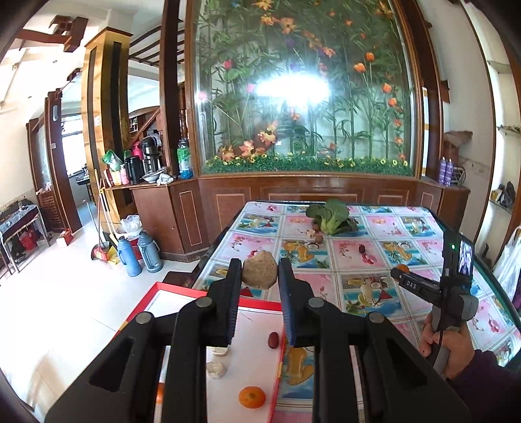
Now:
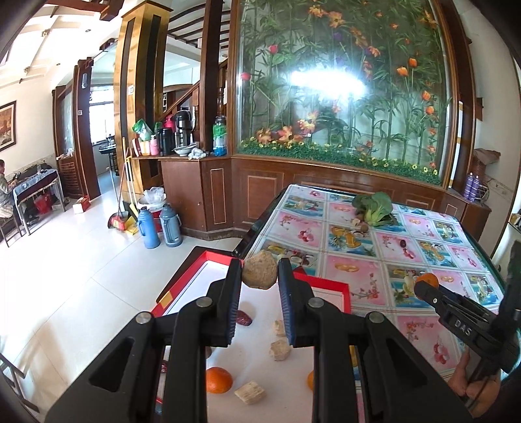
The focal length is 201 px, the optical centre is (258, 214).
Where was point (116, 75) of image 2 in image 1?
[83, 105]
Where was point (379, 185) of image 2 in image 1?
[348, 185]
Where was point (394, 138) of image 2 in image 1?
[358, 136]
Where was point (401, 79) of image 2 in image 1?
[359, 76]
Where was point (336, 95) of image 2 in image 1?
[294, 102]
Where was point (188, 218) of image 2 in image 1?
[165, 243]
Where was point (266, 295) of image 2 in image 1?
hidden
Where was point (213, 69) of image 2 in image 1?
[172, 92]
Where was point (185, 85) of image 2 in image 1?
[154, 108]
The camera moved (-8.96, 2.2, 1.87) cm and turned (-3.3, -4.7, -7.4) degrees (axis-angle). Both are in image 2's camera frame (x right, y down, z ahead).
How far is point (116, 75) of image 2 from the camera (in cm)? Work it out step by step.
In image 1: (83, 105)
Lens distortion: too large to triangulate
Estimated depth ≈ 126.9 cm
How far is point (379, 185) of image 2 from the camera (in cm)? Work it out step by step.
In image 1: (348, 185)
Lens distortion: too large to triangulate
Estimated depth ≈ 120.0 cm
